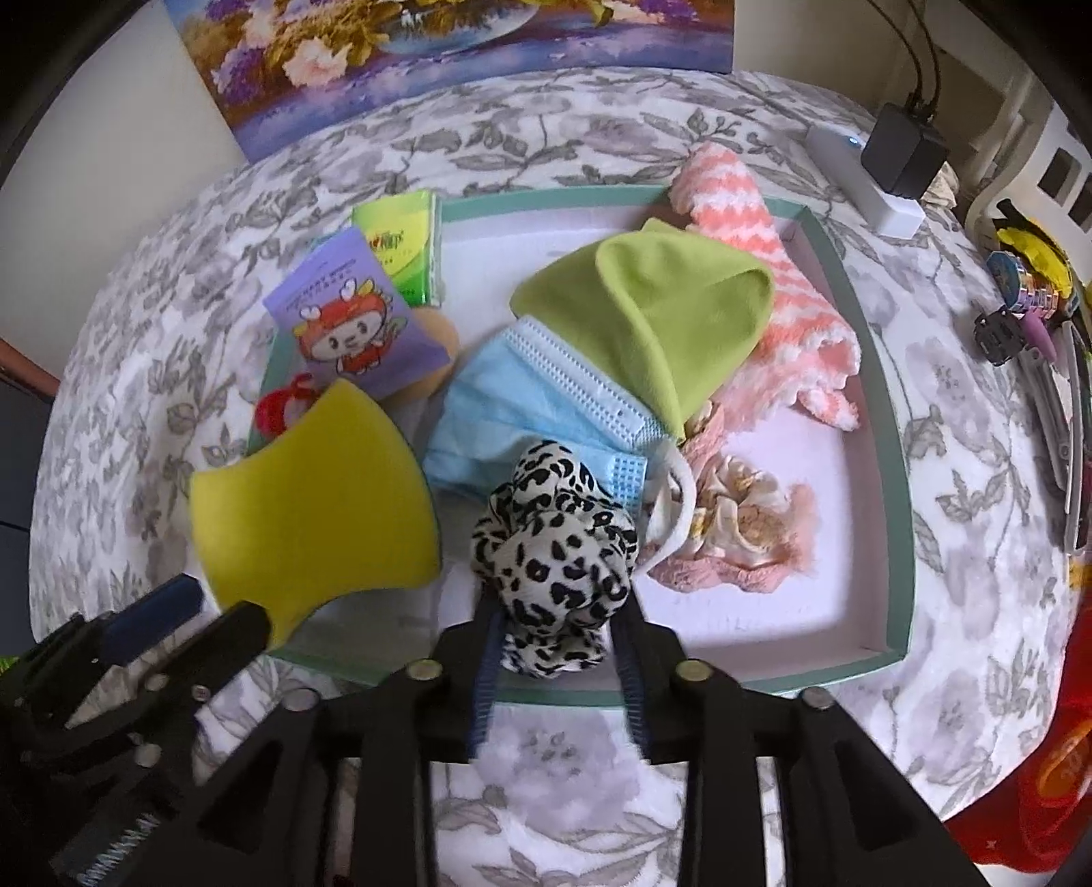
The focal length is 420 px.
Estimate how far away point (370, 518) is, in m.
0.12
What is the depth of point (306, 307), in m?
0.15
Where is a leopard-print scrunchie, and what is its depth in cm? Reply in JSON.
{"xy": [552, 559], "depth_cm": 10.1}
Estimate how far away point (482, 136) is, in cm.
24.5
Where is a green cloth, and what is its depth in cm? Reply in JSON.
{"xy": [668, 307], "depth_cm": 12.6}
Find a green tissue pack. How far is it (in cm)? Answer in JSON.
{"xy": [400, 245], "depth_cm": 17.1}
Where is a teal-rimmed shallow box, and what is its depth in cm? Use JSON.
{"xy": [884, 409], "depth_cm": 13.9}
